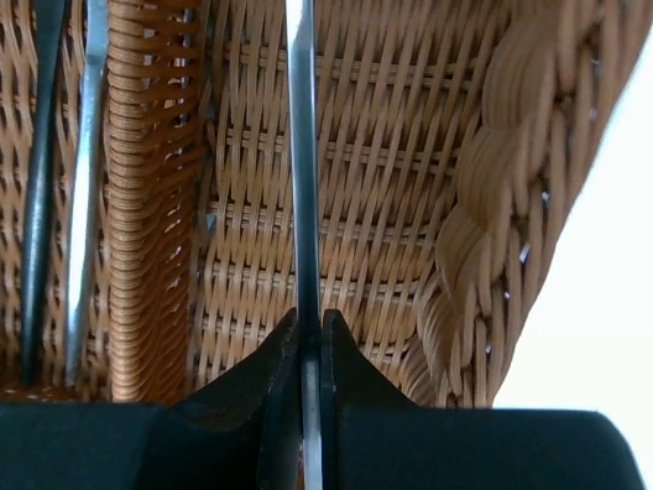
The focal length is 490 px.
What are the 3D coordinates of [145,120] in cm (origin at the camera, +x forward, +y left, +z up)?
(11.5, 4.3, 2.9)

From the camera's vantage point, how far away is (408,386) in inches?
6.55

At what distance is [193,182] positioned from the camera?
0.553 feet

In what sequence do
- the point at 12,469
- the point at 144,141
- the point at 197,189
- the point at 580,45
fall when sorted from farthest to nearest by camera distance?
the point at 197,189 > the point at 144,141 > the point at 580,45 > the point at 12,469

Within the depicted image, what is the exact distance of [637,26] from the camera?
0.288ft

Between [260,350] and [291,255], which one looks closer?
[260,350]

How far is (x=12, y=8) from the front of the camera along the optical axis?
15.9 cm

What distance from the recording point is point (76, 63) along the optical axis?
6.42 inches

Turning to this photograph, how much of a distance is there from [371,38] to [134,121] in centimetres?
7.5

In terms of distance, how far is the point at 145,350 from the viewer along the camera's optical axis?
14.6 centimetres

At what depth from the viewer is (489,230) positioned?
0.114 metres

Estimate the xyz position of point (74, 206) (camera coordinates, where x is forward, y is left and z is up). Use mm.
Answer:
(179, 93, 14)

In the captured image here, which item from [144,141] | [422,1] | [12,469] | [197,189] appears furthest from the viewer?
[197,189]

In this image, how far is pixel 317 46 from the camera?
5.89 inches

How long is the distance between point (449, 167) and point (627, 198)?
0.061m

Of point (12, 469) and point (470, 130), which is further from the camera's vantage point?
point (470, 130)

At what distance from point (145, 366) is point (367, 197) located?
0.295 feet

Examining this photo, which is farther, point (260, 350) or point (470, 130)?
point (470, 130)

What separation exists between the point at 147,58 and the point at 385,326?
0.120m

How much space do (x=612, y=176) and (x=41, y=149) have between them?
195 mm

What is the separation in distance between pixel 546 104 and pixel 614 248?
0.092 meters

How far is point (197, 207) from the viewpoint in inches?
6.85

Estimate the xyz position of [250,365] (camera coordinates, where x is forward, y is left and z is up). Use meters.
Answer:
(0.098, 0.015, -0.024)
